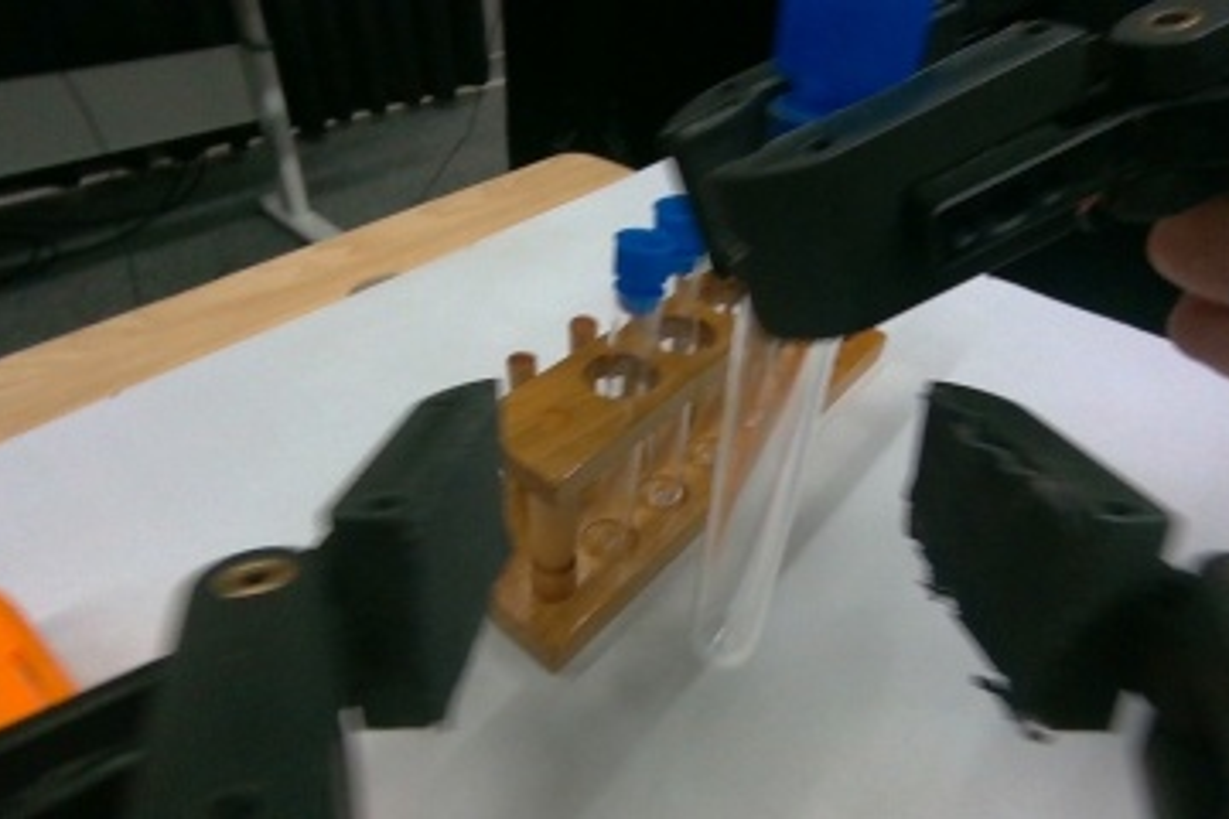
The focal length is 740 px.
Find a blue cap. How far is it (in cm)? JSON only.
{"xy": [643, 264], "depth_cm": 19.5}
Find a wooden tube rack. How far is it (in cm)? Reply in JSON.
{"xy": [585, 438], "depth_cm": 19.5}
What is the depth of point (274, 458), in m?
0.30
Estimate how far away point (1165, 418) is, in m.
0.36
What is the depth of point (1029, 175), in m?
0.08
